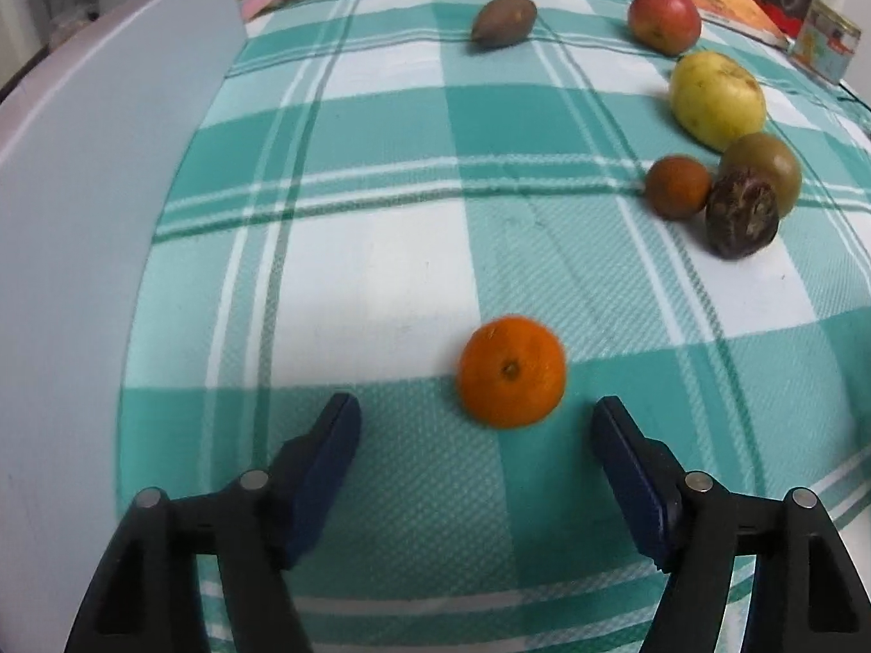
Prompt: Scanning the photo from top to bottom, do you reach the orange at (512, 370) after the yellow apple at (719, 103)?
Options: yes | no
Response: yes

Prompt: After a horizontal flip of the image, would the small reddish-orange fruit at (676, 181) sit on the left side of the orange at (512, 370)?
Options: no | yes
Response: yes

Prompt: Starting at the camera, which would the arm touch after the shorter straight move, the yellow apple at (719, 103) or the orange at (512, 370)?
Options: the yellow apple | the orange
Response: the orange

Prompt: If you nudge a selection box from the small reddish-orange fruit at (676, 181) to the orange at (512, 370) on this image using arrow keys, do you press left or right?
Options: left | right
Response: left

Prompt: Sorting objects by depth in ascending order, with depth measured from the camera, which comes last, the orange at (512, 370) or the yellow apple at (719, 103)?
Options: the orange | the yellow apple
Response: the yellow apple

